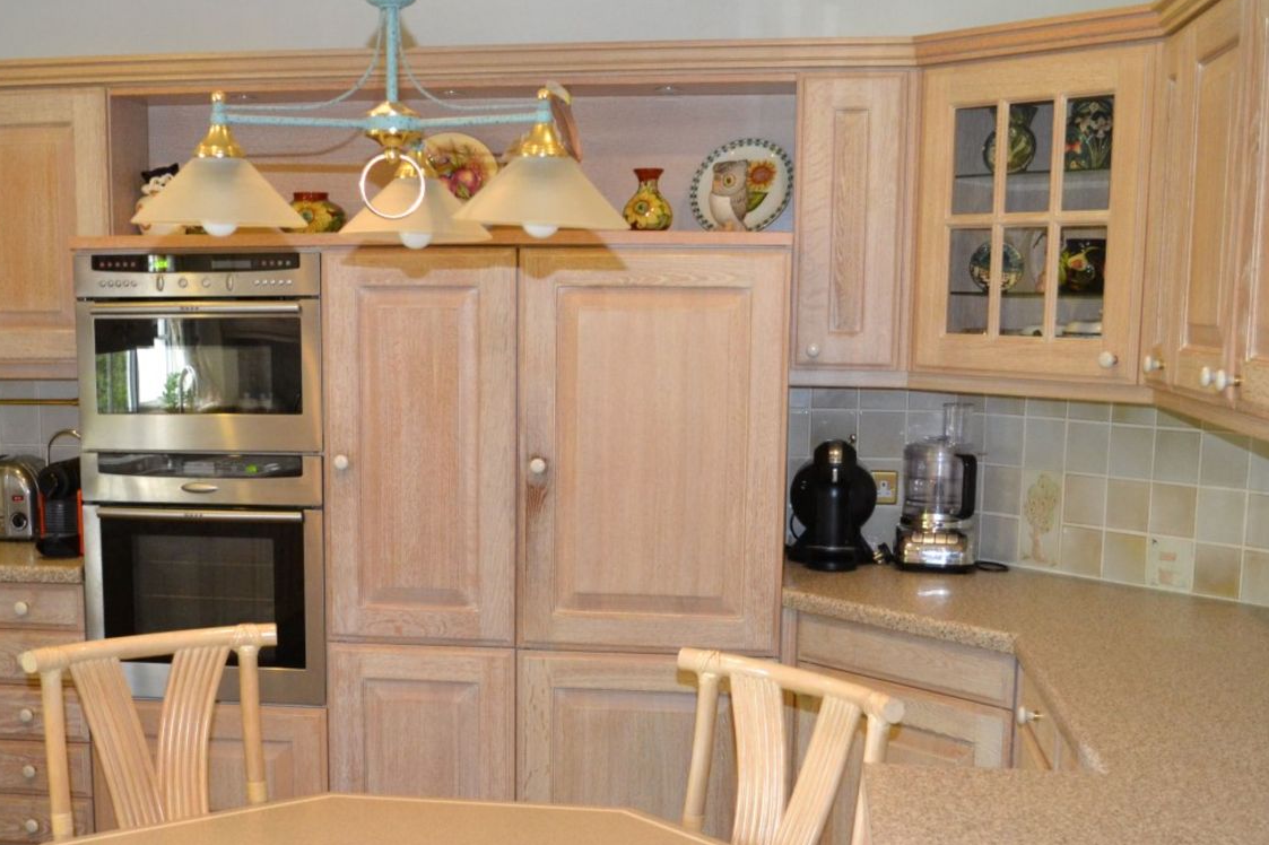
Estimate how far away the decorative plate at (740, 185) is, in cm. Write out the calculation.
Opposite edges: (689, 185), (792, 184)
Real size ≈ 24.3 cm
Size in the image = √((792 − 689)² + (185 − 184)²) = 103 px
Focal length ≈ 1720 px
Distance = focal length × real size / size in the image = 1720 × 24.3 / 103 = 405.8 cm
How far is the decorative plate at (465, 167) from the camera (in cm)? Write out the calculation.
Opposite edges: (425, 138), (478, 191)
Real size ≈ 17.3 cm
Size in the image = √((478 − 425)² + (191 − 138)²) = 75 px
Distance = focal length × real size / size in the image = 1720 × 17.3 / 75 = 396.7 cm
